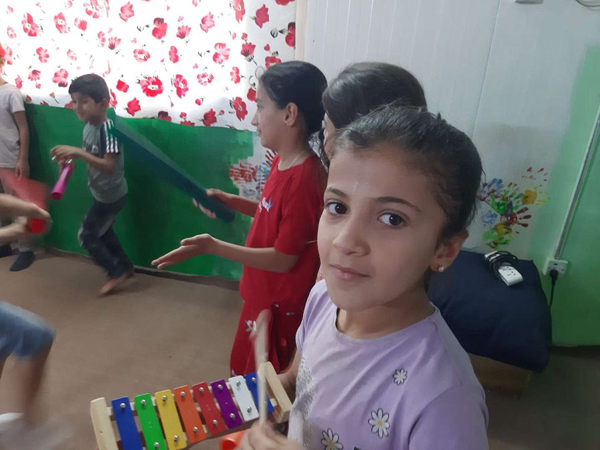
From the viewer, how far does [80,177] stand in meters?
2.40

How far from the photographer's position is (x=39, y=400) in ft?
3.79

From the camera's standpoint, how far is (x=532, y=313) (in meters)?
1.51

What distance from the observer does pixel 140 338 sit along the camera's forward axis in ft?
6.34

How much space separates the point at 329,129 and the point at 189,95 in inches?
50.9

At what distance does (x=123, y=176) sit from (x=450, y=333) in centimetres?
203

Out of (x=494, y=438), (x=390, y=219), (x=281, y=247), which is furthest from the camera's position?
(x=494, y=438)

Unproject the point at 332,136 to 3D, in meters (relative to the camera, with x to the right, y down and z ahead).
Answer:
(0.05, -0.15, 0.72)

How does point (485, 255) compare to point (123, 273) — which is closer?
point (485, 255)

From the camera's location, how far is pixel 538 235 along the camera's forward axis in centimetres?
183

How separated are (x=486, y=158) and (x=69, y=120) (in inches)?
83.6

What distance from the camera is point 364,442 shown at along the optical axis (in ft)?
1.82

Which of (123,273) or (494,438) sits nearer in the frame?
(494,438)

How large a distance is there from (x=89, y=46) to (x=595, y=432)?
275 centimetres

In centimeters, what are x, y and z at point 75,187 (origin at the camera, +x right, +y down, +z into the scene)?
(-130, -21, 244)

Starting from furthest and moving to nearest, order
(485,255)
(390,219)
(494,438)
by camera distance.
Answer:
(485,255)
(494,438)
(390,219)

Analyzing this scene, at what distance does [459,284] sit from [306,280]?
0.75 m

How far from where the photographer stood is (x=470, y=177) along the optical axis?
56 cm

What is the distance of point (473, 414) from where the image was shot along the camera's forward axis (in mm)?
474

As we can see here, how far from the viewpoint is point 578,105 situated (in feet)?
5.32

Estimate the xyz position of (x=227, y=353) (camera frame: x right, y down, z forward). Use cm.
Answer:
(-32, 57, 186)

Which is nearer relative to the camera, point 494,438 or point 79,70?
point 494,438

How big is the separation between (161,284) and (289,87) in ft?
5.37
